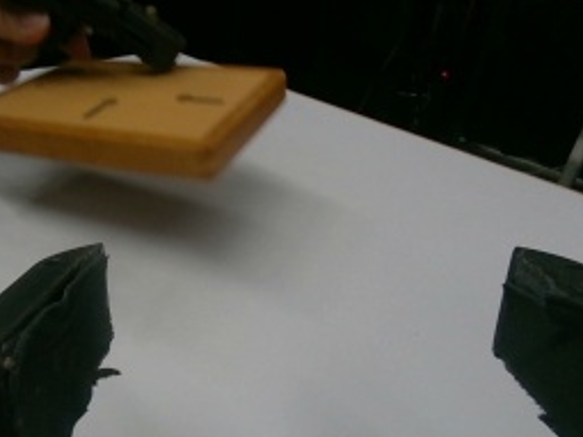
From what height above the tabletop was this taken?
approx. 0.175 metres
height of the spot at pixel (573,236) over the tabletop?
approx. 0.000 metres
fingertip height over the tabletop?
approx. 0.108 metres
